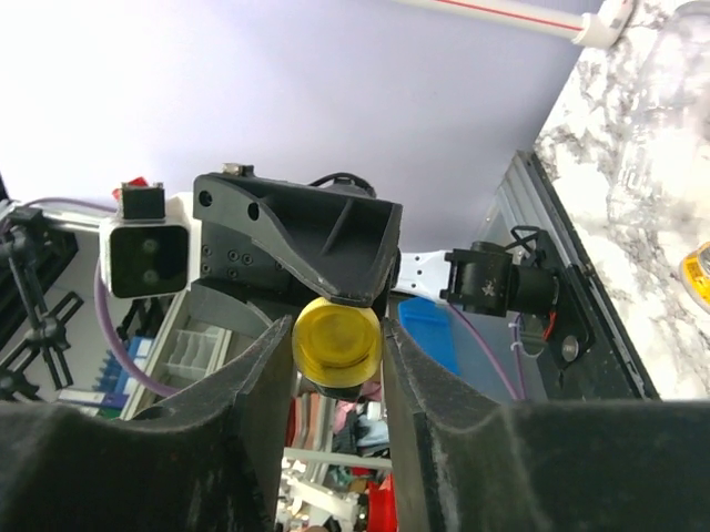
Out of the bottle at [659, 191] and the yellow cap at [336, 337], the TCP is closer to the yellow cap.
